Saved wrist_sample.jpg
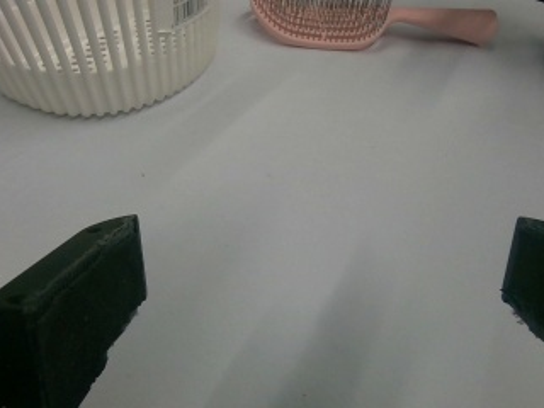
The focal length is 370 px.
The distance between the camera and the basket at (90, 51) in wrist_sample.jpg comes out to 0.187 m.
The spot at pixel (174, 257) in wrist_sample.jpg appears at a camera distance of 0.169 m.
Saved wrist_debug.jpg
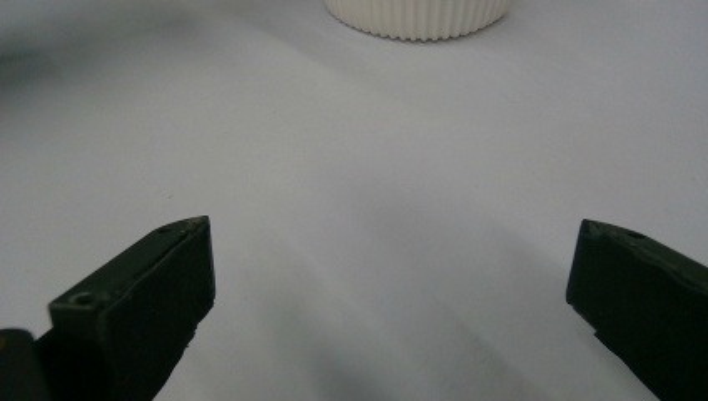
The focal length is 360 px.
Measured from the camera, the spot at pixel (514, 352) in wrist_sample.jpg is 0.155 m away.
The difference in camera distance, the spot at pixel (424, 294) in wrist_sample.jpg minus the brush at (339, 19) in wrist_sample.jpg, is -0.149 m.
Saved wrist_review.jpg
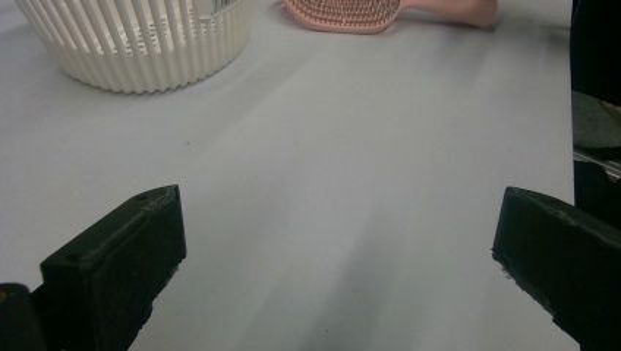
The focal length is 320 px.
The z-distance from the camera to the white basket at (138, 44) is 0.183 m.
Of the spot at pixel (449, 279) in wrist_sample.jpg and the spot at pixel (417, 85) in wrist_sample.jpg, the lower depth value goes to the spot at pixel (449, 279) in wrist_sample.jpg.
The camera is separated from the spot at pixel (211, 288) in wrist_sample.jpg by 0.161 m.
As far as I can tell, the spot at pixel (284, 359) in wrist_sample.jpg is 0.145 m from the camera.
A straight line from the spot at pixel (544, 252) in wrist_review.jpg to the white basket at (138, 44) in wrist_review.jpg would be 0.211 m long.
